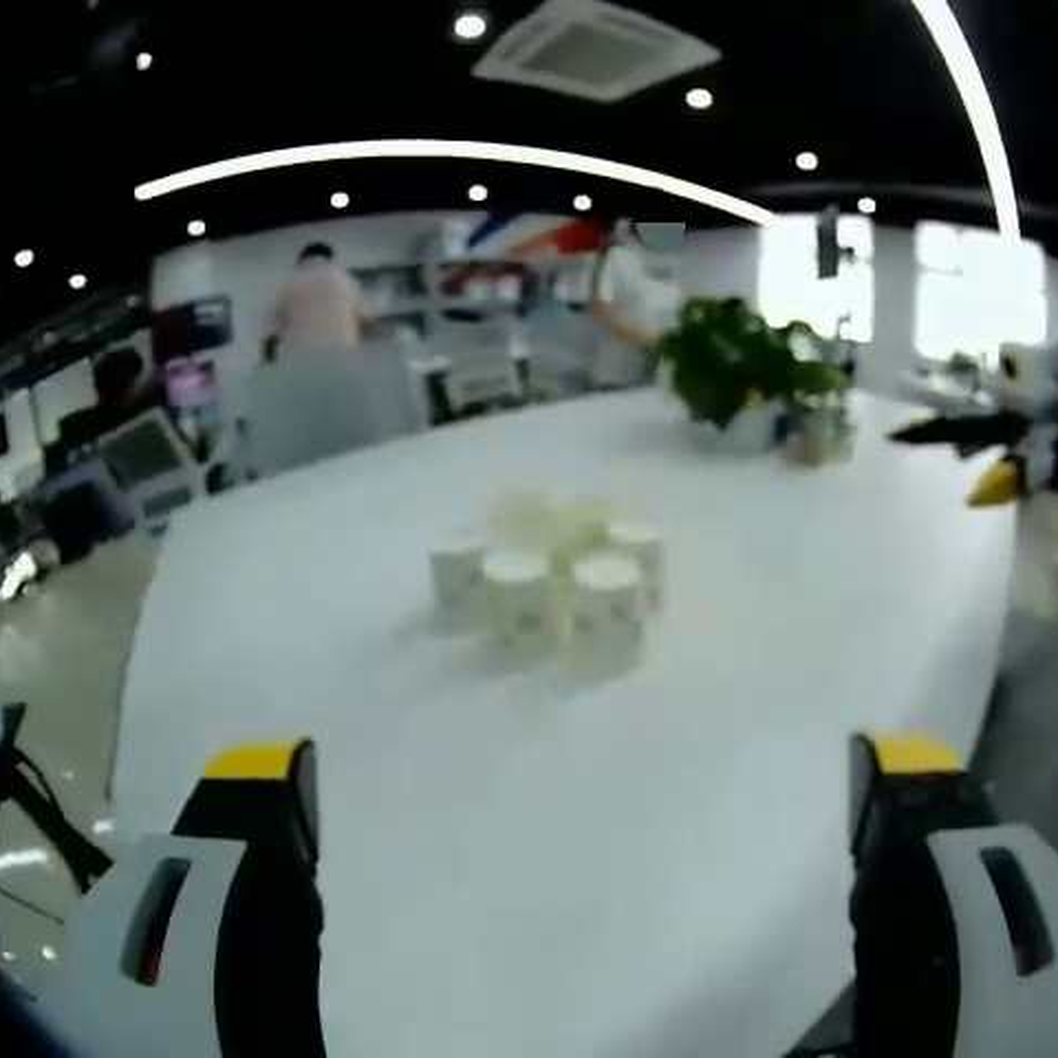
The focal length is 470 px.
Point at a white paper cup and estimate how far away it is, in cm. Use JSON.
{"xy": [607, 583], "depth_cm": 33.9}
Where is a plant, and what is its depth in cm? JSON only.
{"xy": [726, 353], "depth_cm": 72.5}
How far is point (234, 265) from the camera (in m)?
3.18
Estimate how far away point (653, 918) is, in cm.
19.0
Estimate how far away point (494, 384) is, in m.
2.90
